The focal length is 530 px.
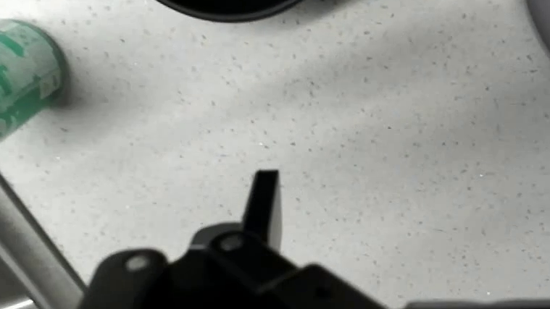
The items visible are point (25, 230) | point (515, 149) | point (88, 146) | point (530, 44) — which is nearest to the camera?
point (530, 44)

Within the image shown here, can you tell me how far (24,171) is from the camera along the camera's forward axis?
1.232 feet

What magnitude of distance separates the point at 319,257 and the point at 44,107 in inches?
8.09

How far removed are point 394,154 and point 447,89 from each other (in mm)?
55

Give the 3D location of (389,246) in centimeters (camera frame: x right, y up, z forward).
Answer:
(8.2, -6.5, 37.4)

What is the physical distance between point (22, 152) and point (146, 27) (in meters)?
0.127

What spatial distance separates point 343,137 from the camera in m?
0.339

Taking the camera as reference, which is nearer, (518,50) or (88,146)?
(518,50)

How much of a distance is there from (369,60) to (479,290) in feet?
0.646

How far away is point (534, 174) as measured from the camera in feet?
1.103

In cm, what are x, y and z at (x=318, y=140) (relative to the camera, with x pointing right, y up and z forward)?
(2.9, 0.9, 34.2)

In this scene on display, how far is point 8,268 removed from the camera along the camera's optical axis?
421 millimetres

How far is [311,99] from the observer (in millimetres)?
329

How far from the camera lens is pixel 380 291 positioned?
39.3cm

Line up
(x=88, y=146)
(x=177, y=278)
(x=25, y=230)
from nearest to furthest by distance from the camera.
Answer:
(x=177, y=278)
(x=88, y=146)
(x=25, y=230)

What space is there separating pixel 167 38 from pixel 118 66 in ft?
0.122

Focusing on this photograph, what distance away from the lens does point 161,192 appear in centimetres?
37.3

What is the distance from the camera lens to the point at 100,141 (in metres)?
0.359

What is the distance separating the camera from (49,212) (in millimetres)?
390

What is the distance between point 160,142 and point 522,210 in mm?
248

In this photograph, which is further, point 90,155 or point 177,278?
point 90,155

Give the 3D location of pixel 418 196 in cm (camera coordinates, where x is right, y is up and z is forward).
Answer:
(9.7, -2.9, 35.3)
